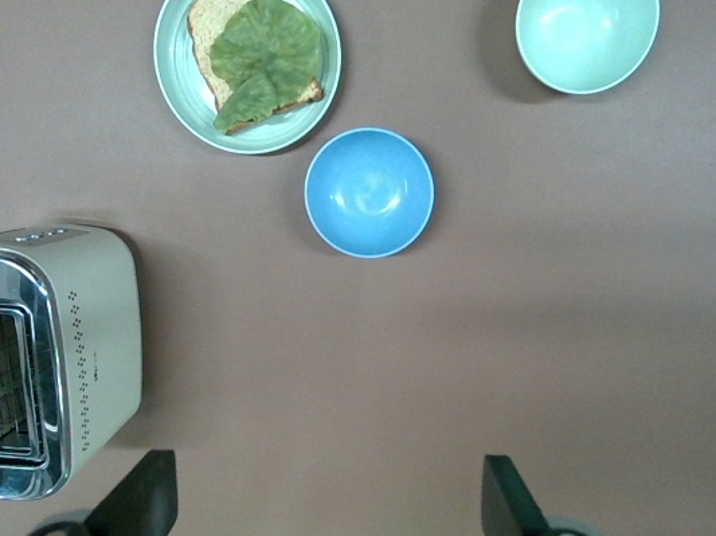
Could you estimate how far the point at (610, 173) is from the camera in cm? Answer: 58.2 cm
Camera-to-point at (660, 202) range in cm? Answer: 58.5 cm
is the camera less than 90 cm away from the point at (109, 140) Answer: yes
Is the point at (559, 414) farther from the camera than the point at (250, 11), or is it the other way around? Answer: the point at (559, 414)
